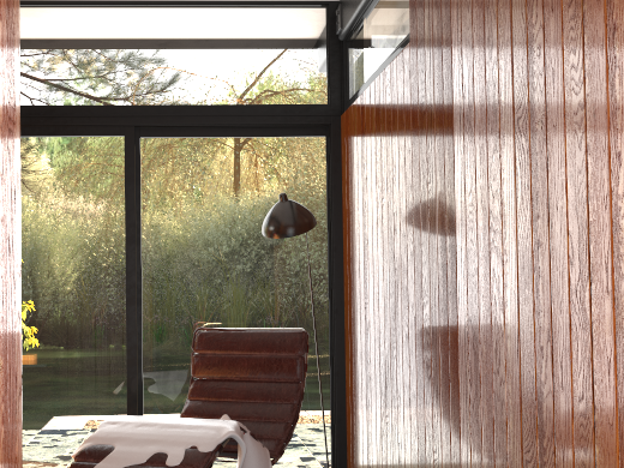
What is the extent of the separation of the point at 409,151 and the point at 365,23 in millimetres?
1301

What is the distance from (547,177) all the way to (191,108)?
10.8 feet

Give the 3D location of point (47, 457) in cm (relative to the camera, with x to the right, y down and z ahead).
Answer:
(-135, 114, 536)

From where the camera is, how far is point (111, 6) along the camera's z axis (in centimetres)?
551

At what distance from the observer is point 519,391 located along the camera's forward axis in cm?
271

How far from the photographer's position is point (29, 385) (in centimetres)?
536

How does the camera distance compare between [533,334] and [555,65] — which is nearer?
[555,65]

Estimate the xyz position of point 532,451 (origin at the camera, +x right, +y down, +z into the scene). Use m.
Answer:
(0.53, 0.53, 2.62)

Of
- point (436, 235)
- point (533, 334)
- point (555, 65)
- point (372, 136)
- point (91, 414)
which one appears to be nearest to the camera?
point (555, 65)

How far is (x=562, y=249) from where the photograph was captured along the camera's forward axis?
7.88 ft

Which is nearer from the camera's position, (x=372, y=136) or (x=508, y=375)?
(x=508, y=375)

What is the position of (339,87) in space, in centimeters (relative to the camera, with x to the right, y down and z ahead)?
(14, -77, 562)

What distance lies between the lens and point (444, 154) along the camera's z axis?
11.3 ft

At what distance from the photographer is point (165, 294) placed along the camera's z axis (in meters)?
5.51

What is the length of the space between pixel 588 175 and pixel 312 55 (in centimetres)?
352

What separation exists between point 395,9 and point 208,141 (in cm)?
157

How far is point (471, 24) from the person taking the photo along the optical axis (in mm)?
3118

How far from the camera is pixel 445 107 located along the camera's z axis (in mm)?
3418

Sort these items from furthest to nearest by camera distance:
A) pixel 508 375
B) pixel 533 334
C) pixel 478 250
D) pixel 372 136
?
pixel 372 136 → pixel 478 250 → pixel 508 375 → pixel 533 334

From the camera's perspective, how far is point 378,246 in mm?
4585

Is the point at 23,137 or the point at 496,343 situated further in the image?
the point at 23,137

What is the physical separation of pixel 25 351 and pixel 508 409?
10.6 feet

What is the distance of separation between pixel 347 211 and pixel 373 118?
86 cm
